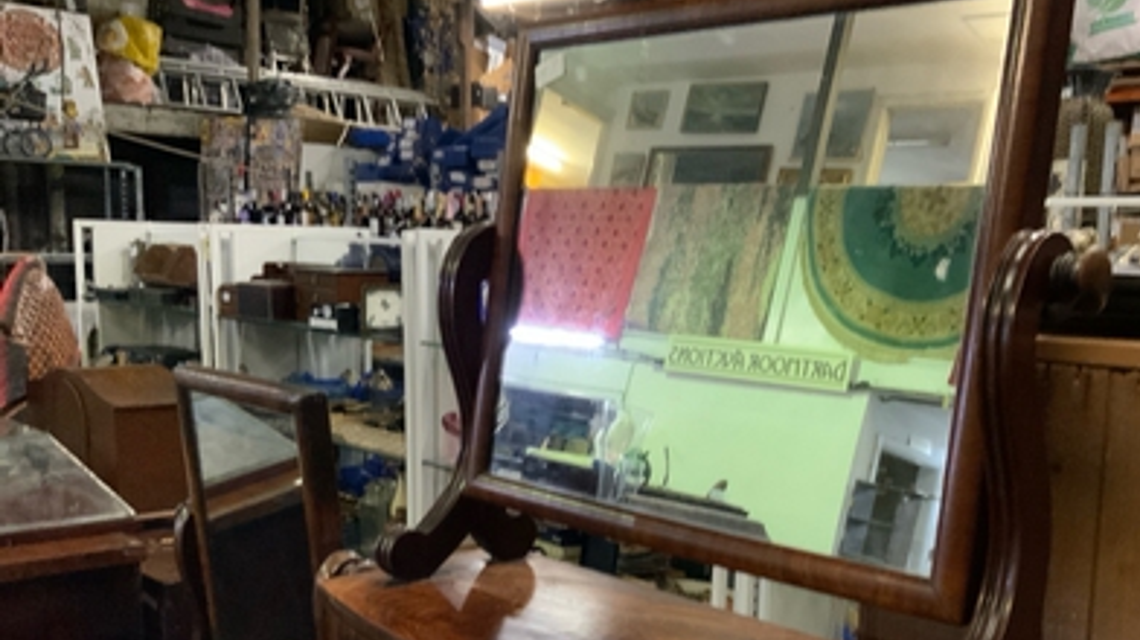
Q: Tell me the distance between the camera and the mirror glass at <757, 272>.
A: 1.35 m.
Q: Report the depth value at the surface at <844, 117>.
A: 1.30 m.
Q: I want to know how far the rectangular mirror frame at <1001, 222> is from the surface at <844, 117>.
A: 0.17 m.
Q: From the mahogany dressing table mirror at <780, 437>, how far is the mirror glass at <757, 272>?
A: 0.13 m.
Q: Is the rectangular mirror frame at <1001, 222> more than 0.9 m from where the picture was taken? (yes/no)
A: Yes.
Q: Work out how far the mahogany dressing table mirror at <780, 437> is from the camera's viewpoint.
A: 1.32 m.
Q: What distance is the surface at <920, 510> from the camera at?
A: 1.23 m.
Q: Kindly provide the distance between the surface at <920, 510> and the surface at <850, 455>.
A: 0.07 m.
